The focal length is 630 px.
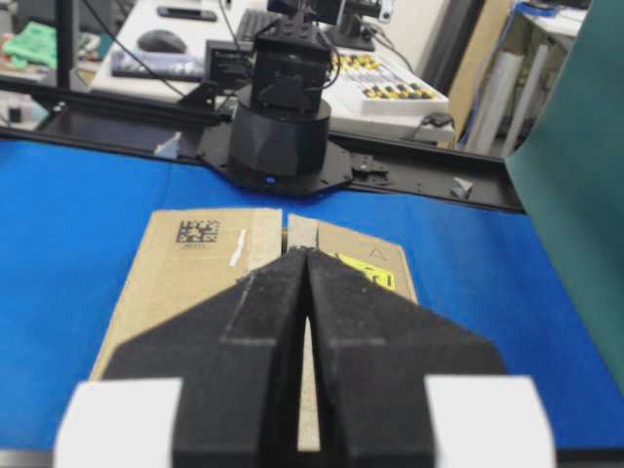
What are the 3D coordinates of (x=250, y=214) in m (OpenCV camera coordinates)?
(-0.045, -0.021, 0.501)

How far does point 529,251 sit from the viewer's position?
0.80m

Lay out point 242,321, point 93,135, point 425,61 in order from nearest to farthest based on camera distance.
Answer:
point 242,321 < point 93,135 < point 425,61

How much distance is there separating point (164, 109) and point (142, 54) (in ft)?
1.09

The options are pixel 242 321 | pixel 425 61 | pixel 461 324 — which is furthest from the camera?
pixel 425 61

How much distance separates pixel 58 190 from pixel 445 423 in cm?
69.8

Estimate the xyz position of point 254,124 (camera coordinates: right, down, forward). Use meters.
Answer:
(-0.063, -0.143, 0.767)

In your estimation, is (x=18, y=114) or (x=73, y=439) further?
(x=18, y=114)

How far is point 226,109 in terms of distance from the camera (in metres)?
0.98

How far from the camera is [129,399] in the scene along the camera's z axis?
82 mm

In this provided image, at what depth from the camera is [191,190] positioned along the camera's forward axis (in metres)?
0.76

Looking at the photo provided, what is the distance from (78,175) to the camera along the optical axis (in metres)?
0.74

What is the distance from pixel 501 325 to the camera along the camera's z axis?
649mm

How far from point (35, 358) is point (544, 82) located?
2.84 meters

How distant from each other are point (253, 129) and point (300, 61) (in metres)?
0.10

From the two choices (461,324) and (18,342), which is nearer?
(18,342)

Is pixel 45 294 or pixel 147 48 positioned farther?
pixel 147 48

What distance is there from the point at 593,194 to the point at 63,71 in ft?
2.50

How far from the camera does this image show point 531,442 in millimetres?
79

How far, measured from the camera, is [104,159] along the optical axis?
31.08 inches

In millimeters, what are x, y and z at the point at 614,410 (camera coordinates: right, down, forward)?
(277, 152, 570)

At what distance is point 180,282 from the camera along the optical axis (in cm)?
42.8

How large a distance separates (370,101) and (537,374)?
71.1 cm
